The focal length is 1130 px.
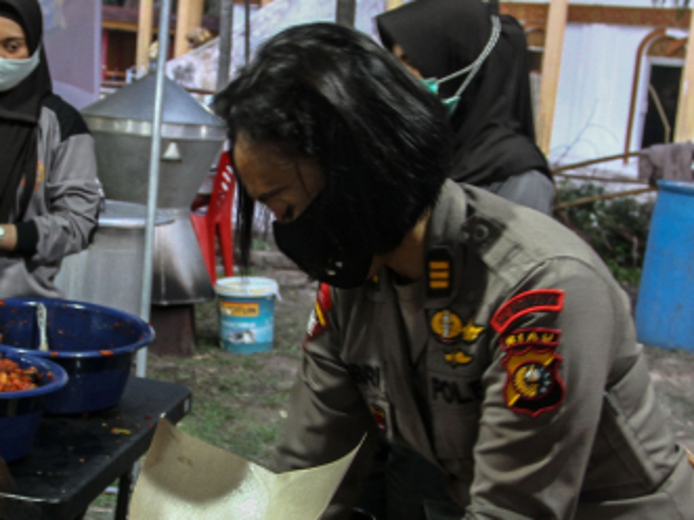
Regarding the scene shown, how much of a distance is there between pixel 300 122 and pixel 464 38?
5.26 feet

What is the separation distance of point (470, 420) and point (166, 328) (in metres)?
5.66

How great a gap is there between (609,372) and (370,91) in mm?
509

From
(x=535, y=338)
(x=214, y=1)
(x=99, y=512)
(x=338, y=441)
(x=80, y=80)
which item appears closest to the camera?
(x=535, y=338)

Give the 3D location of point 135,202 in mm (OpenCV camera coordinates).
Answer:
(-1344, -361, 7146)

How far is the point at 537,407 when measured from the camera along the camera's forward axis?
150 cm

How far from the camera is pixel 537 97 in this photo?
66.7 feet

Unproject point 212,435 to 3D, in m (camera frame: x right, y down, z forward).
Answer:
(-0.69, 0.90, 5.74)

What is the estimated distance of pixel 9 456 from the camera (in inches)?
93.0

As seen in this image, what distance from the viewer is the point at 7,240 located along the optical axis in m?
3.56

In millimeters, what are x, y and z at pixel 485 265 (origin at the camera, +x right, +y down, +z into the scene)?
(191, 9, 1607)

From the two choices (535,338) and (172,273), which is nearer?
(535,338)

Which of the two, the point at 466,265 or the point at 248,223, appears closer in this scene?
the point at 466,265

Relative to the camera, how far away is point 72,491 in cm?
225

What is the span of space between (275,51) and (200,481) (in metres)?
0.65

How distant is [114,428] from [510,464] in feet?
4.84

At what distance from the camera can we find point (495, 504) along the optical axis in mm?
1525

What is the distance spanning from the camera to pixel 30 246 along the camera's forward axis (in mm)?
3628

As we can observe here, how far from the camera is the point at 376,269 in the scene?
1.70m

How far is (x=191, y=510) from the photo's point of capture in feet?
5.60

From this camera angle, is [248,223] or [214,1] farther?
[214,1]

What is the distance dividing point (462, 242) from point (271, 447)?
4.11 meters

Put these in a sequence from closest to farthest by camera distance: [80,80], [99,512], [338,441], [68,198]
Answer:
[338,441] < [68,198] < [99,512] < [80,80]
